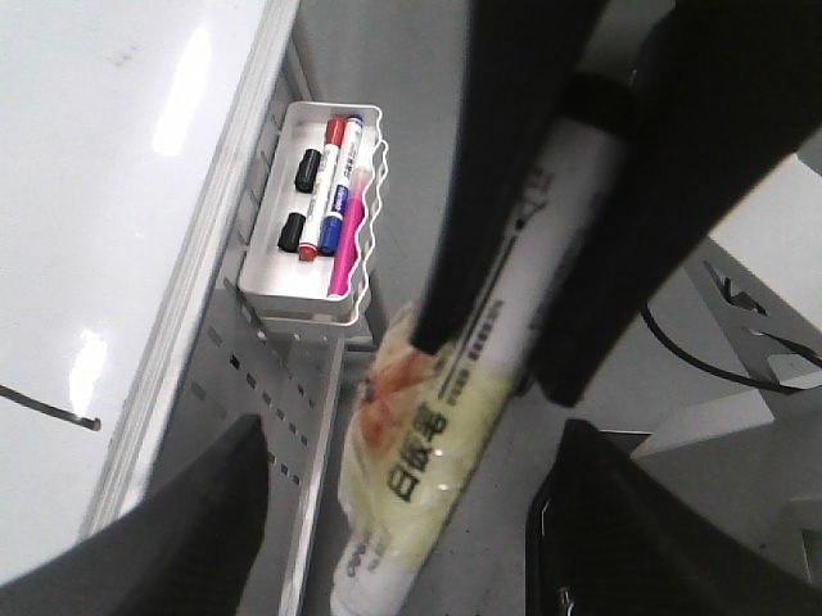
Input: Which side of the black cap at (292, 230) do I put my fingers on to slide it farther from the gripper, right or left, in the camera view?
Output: right
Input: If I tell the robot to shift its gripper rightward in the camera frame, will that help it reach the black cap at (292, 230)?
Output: no
